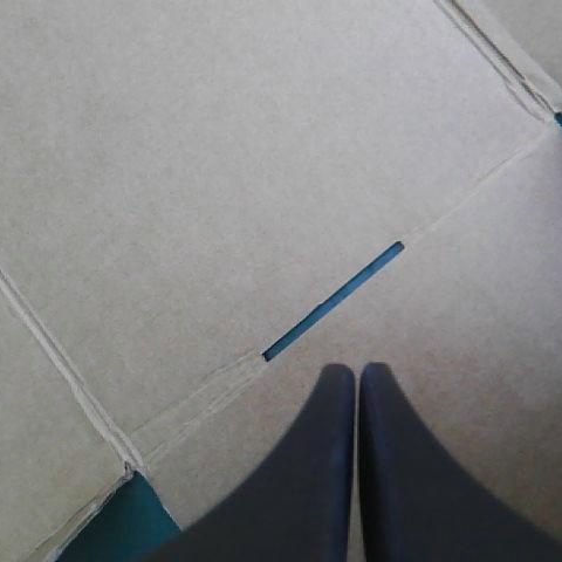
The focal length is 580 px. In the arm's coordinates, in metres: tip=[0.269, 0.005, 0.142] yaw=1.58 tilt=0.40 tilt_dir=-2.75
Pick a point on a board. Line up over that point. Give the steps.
Board: at (207, 153)
Going straight down, the gripper lands at: (381, 354)
Offset right in the picture ≈ -0.060 m
Offset up in the picture ≈ 0.066 m
Picture right, in the arm's axes = (cos(yaw), sin(yaw)) = (cos(1.58), sin(1.58)) = (-0.009, 1.000)
Picture up, in the arm's axes = (-sin(yaw), cos(yaw)) = (-1.000, -0.009)
Move = offset right × picture right + offset up × picture up = -0.060 × (-0.009, 1.000) + 0.066 × (-1.000, -0.009) = (-0.065, -0.061) m
New position = tip + move = (0.269, 0.005) + (-0.065, -0.061) = (0.204, -0.056) m
Length of the move = √((-0.065)² + (-0.061)²) = 0.089 m
Lined up before the move (within 0.02 m)? 0.089 ≥ 0.02, so no
